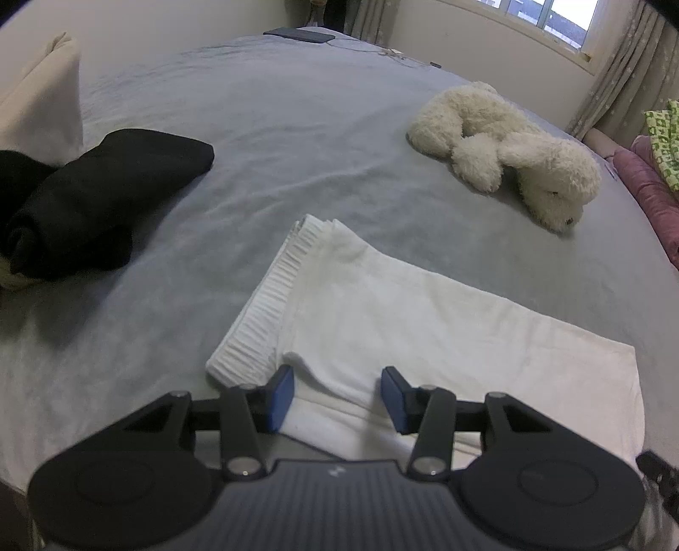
1. Quick one: depth of the point at (175,63)? No need to be exact.
approx. 528 millimeters
2. Which of the point at (386,243) and the point at (158,471) is at the greater distance from the camera?
the point at (386,243)
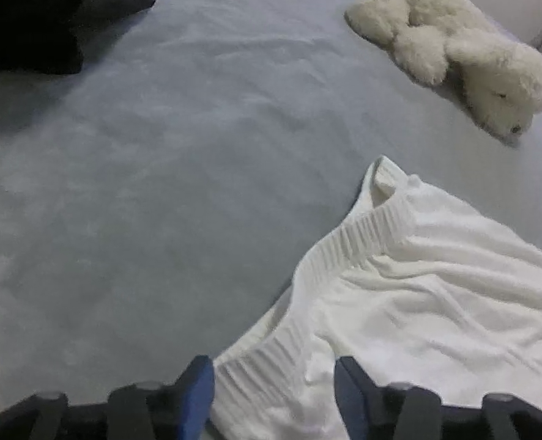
3. Quick one: depth of the point at (151,342)? No need to be exact.
approx. 170 millimeters
4. Which of the point at (285,409) and the point at (122,126) is at the greater distance from the camera?
the point at (122,126)
